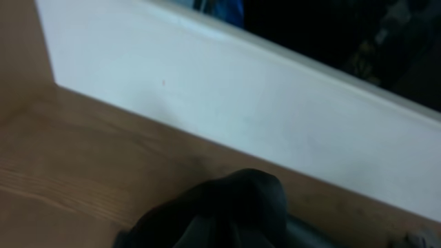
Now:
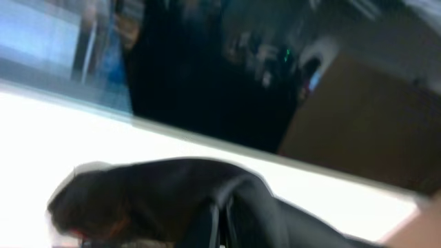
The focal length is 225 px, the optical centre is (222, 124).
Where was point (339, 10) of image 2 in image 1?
out of view
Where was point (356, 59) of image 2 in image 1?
out of view
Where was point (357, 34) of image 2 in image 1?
out of view
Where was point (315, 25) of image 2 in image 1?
out of view
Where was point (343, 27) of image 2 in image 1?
out of view
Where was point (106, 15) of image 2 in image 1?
out of view
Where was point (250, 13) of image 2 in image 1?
out of view
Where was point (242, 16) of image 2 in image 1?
out of view
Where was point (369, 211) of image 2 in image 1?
out of view
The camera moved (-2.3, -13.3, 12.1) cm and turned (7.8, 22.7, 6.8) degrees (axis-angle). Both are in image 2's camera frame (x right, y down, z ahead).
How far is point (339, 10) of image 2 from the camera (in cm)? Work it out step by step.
In image 1: out of view, so can't triangulate
Depth by eye ≈ 63.9 cm
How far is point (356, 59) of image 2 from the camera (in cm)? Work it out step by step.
In image 1: out of view, so can't triangulate
Depth by eye ≈ 71.2 cm
